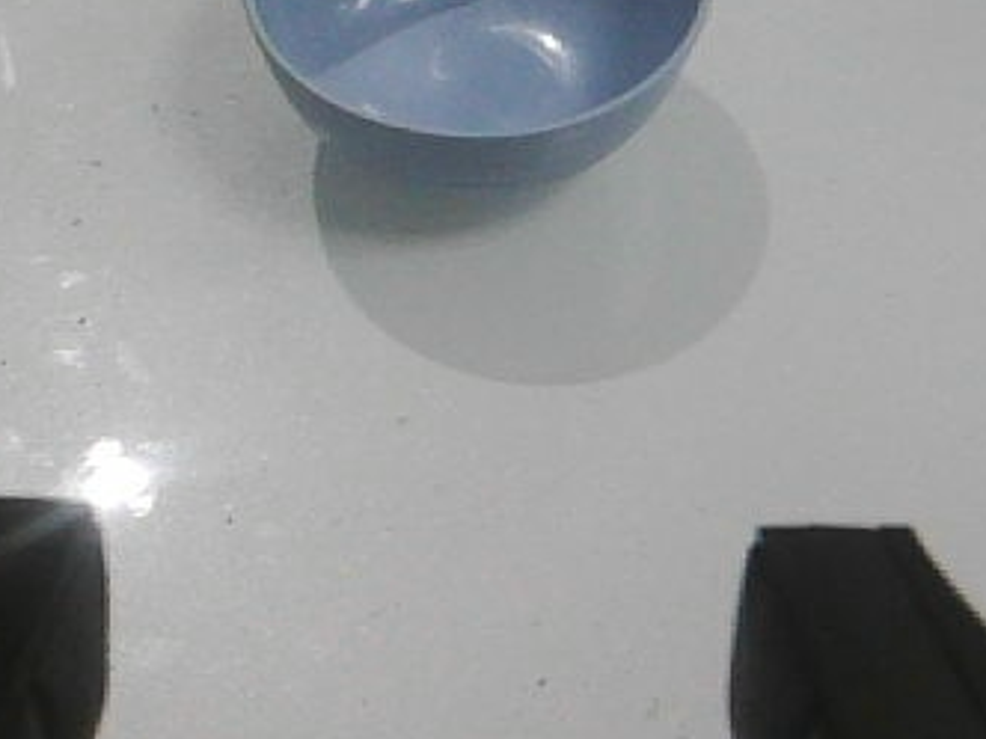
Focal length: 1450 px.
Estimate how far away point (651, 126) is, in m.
0.457
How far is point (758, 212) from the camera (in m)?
0.433
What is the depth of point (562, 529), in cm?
37.2
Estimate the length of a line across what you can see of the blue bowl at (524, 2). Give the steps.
Real size ≈ 13.0 cm
Endpoints: (247, 2), (705, 2)
Size in pixels = 705 - 247 = 458 px
